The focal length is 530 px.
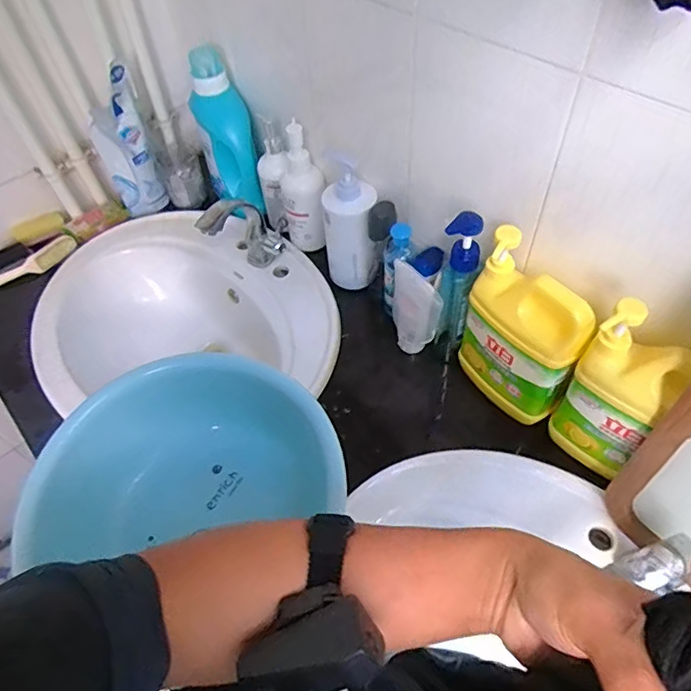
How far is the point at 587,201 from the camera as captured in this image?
0.531 meters

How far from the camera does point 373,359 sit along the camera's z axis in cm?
80.0

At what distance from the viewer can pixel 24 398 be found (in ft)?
2.598

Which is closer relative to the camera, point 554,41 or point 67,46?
point 554,41

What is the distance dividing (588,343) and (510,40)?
1.027ft

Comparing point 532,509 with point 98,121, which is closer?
point 532,509

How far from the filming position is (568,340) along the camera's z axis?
1.841 ft

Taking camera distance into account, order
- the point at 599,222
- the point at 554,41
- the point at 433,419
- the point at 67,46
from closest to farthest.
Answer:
the point at 554,41
the point at 599,222
the point at 433,419
the point at 67,46

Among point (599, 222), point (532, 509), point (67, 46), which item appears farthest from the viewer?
point (67, 46)

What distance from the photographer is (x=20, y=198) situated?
953 millimetres

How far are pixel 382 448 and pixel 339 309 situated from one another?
9.73 inches

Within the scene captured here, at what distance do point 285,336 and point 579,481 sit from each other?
1.507 ft

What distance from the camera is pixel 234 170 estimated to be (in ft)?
3.120

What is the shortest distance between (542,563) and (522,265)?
440mm

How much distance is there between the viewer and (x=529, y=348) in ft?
1.982

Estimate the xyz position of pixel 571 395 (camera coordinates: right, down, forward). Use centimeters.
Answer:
(25.9, 5.7, 60.0)

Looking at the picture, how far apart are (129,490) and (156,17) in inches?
30.28

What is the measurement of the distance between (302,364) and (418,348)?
0.578ft

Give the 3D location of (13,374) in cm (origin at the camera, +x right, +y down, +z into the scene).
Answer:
(-52.6, 4.7, 83.3)

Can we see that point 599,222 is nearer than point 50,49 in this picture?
Yes

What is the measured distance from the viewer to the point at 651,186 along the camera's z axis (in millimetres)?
473

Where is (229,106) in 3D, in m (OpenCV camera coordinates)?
(-0.196, -0.404, 0.887)

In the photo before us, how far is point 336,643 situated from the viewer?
0.246 metres
